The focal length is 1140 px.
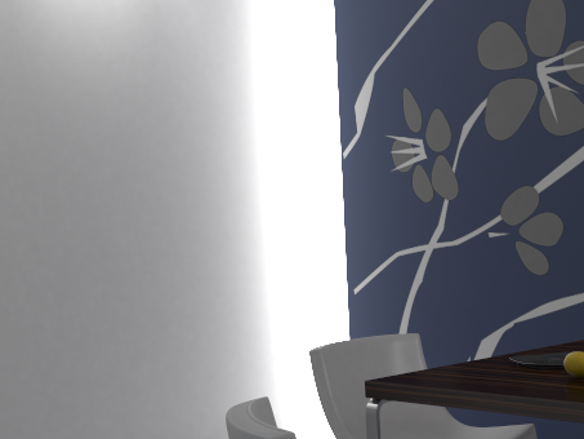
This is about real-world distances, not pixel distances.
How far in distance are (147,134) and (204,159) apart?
14.5 inches

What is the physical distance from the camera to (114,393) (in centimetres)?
544

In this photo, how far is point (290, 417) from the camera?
20.4 feet

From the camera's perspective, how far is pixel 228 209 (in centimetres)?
596

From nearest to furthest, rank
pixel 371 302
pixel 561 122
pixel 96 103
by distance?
1. pixel 561 122
2. pixel 96 103
3. pixel 371 302

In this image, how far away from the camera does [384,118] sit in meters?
5.86

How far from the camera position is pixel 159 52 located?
5.69m

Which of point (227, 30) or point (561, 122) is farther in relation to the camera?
point (227, 30)

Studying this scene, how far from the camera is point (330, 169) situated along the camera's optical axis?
6.47 meters

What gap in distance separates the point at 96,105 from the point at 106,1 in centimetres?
50

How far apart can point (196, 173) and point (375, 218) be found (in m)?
0.95

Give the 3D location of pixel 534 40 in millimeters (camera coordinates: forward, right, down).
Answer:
(5178, 1090, -803)

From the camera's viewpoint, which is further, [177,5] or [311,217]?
[311,217]

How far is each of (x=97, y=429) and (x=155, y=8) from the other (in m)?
2.07

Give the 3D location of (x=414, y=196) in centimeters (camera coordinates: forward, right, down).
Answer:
(574, 61, -11)

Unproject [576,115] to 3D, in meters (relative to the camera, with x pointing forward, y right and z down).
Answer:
(5.03, 1.25, -0.45)

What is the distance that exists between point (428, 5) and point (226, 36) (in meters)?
1.08

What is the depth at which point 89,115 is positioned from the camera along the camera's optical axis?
17.7 ft

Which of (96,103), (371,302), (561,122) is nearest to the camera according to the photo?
(561,122)

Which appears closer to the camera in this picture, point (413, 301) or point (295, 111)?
point (413, 301)

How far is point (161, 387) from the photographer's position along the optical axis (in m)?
5.63

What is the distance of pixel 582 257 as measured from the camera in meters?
5.03

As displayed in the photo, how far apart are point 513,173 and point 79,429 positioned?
7.67ft
